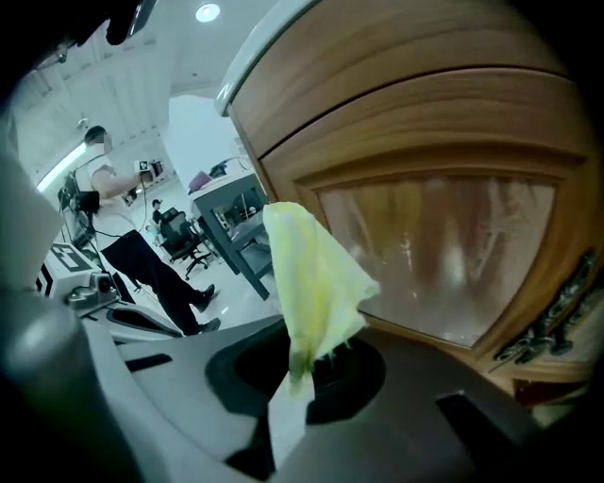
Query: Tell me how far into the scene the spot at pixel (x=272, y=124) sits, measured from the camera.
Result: The camera is 97 millimeters from the spot at pixel (x=272, y=124).
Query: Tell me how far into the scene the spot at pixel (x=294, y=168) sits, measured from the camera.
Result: The camera is 116 millimeters from the spot at pixel (x=294, y=168).
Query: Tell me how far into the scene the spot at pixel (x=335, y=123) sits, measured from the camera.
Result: The camera is 71 millimeters from the spot at pixel (x=335, y=123).
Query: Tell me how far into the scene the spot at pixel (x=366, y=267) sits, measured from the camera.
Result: The camera is 136 millimeters from the spot at pixel (x=366, y=267).
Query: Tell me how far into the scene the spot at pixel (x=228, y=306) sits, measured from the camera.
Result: The camera is 1023 millimeters from the spot at pixel (x=228, y=306).
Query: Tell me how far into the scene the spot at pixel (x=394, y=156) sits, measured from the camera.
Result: The camera is 64 millimeters from the spot at pixel (x=394, y=156).
